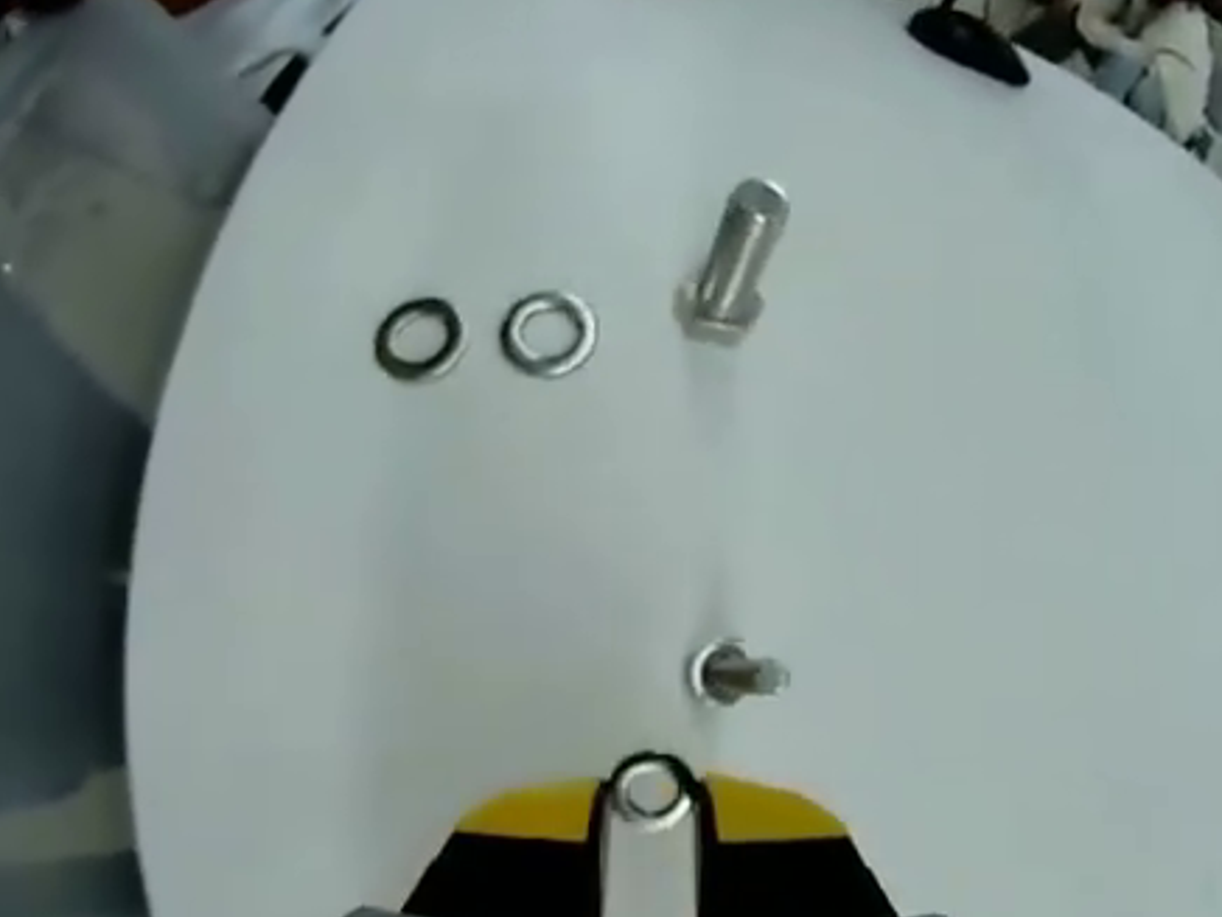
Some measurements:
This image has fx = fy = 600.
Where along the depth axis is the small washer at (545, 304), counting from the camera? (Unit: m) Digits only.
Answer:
0.212
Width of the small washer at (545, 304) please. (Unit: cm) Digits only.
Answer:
3.4
